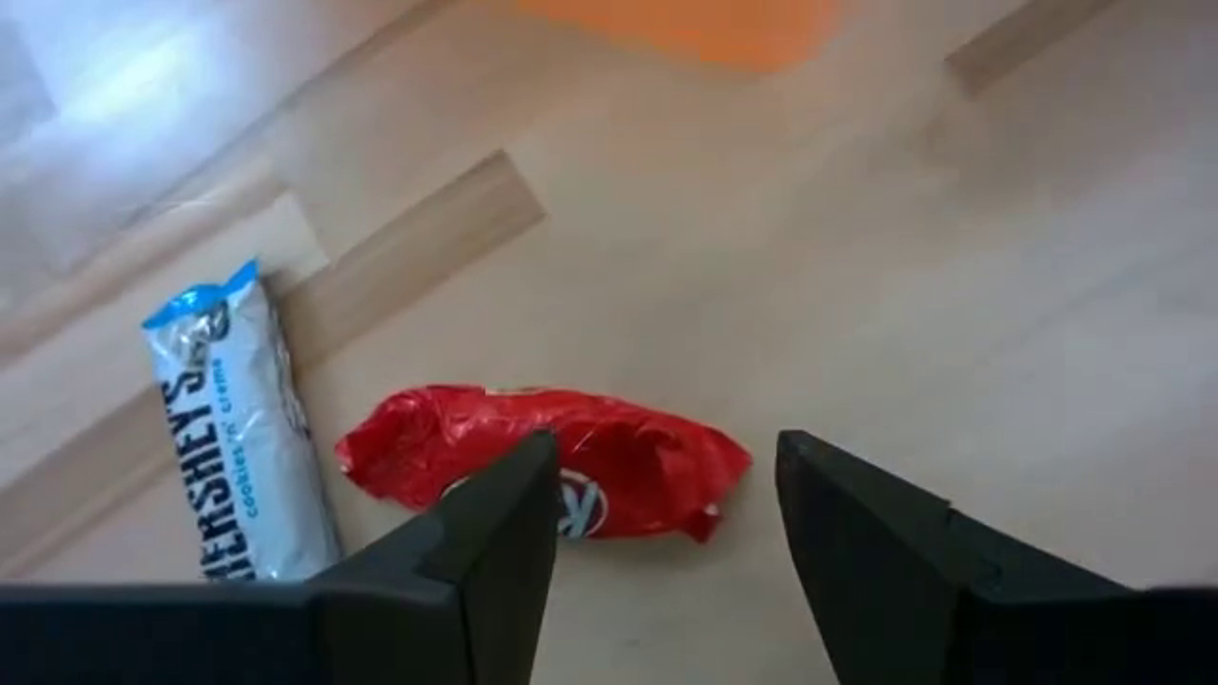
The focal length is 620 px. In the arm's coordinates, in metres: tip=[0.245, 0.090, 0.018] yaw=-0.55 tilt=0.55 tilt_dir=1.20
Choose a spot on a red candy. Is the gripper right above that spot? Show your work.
Red candy: pixel (638, 461)
Spot straight below the gripper: (673, 457)
Offset right in the image ≈ -0.008 m
Offset up in the image ≈ -0.001 m
Image right, in the arm's axes = (cos(yaw), sin(yaw)) = (cos(-0.55), sin(-0.55)) = (0.853, -0.523)
Image up, in the arm's axes = (-sin(yaw), cos(yaw)) = (0.523, 0.853)
Move = offset right × image right + offset up × image up = -0.008 × (0.853, -0.523) + (-0.001) × (0.523, 0.853) = (-0.007, 0.003) m
New position = tip + move = (0.245, 0.090) + (-0.007, 0.003) = (0.238, 0.093) m
Length of the move = √((-0.007)² + 0.003²) = 0.008 m
Lined up (within 0.02 m)? 0.008 < 0.02, so yes
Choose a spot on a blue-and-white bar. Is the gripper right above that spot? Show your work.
Blue-and-white bar: pixel (231, 448)
Spot straight below the gripper: (673, 457)
Offset right in the image ≈ -0.100 m
Offset up in the image ≈ 0.002 m
Image right, in the arm's axes = (cos(yaw), sin(yaw)) = (cos(-0.55), sin(-0.55)) = (0.853, -0.523)
Image up, in the arm's axes = (-sin(yaw), cos(yaw)) = (0.523, 0.853)
Move = offset right × image right + offset up × image up = -0.100 × (0.853, -0.523) + 0.002 × (0.523, 0.853) = (-0.084, 0.054) m
New position = tip + move = (0.245, 0.090) + (-0.084, 0.054) = (0.161, 0.144) m
Length of the move = √((-0.084)² + 0.054²) = 0.100 m
Lined up (within 0.02 m)? 0.100 ≥ 0.02, so no
